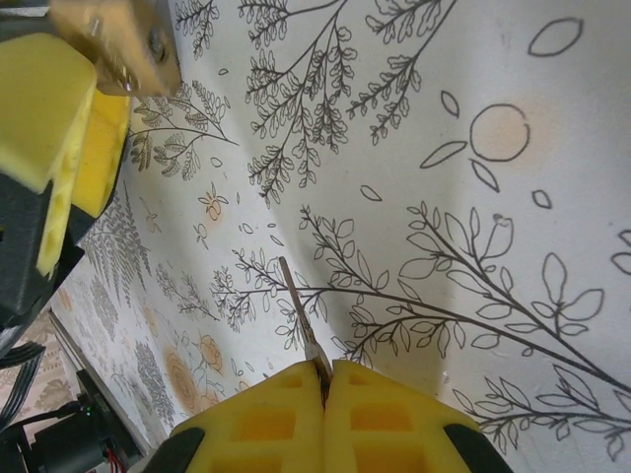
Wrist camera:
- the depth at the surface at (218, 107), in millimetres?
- 113 mm.
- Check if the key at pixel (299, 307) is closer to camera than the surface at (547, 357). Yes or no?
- No.
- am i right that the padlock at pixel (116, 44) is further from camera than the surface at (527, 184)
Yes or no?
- Yes.
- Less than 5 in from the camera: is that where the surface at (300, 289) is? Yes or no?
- Yes.
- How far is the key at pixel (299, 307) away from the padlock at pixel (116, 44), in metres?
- 0.089 m.
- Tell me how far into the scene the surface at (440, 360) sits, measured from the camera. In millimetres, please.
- 78 mm.
